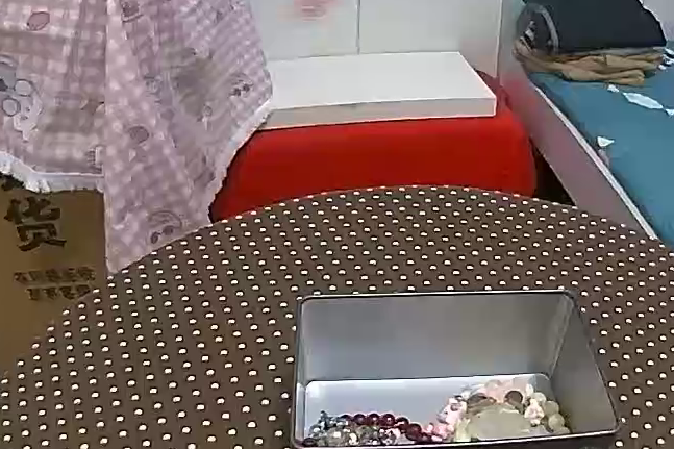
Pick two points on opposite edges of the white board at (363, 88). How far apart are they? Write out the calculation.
Physical size ~ 51.2 cm
Opposite edges: (271, 94), (484, 81)
Size in the image = sqrt((484 - 271)**2 + (94 - 81)**2) = 213 px
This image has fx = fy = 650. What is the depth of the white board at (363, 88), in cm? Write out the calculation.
Distance from the camera = focal length * physical size / size in the image = 650 * 51.2 / 213 = 156.2 cm
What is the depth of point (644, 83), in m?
1.421
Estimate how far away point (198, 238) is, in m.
0.489
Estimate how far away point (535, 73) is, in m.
1.477
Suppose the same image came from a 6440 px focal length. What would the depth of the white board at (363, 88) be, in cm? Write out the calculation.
Distance from the camera = focal length * physical size / size in the image = 6440 * 51.2 / 213 = 1548.0 cm
